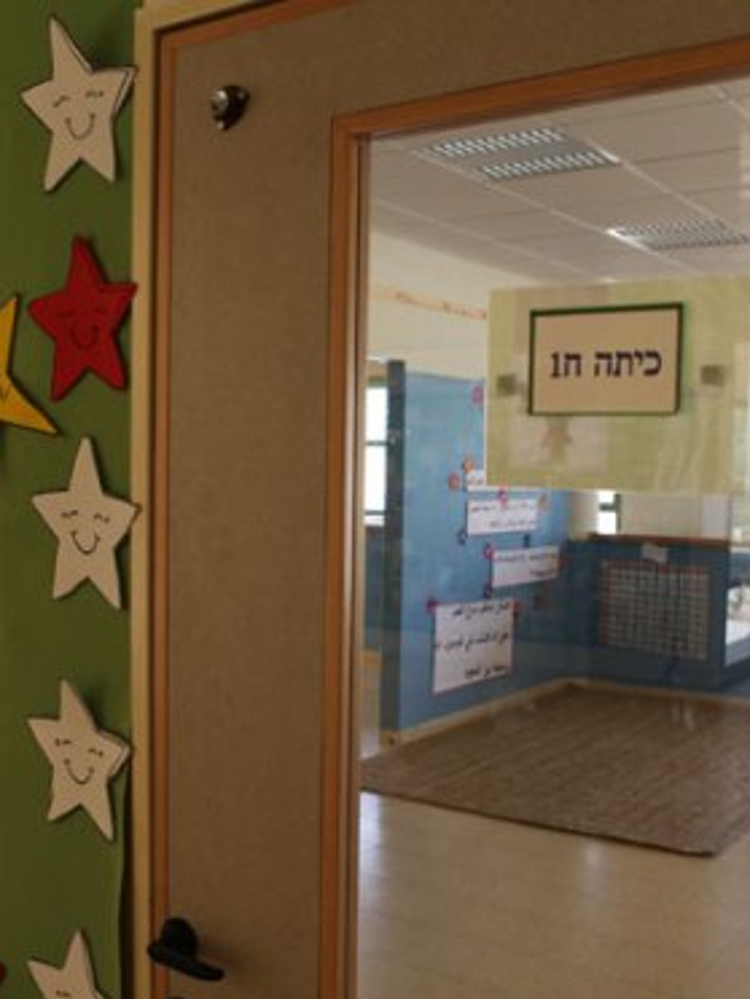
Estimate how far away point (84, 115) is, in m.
1.697
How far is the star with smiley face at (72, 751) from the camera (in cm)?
175.5
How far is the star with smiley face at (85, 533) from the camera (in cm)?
172.4
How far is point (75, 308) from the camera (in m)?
1.697
